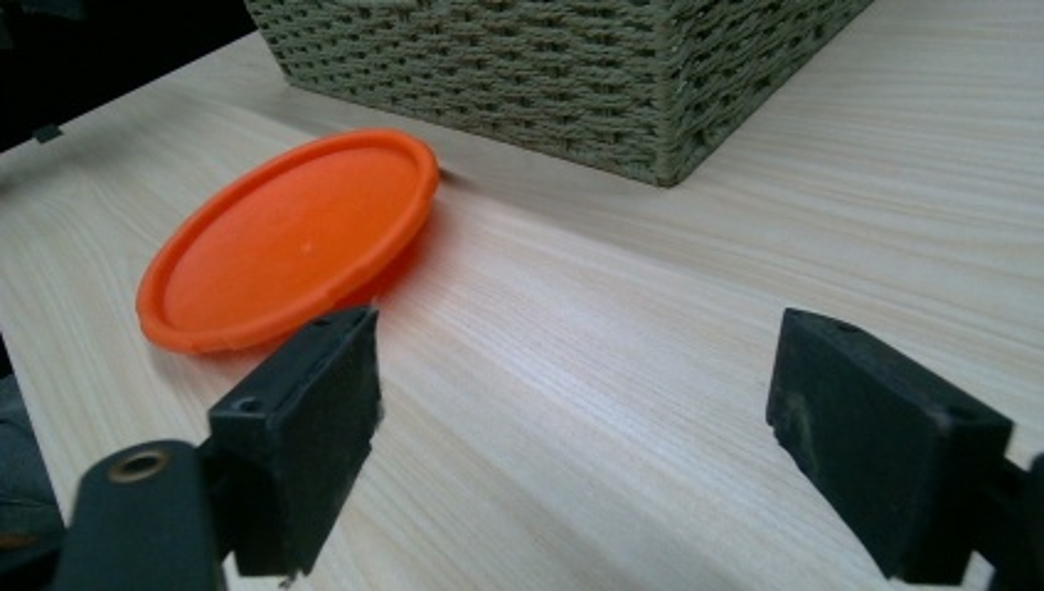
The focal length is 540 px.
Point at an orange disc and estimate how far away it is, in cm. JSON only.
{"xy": [306, 227], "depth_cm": 26.9}
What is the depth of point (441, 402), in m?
0.181
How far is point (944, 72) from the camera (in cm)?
24.1
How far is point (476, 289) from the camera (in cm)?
21.7
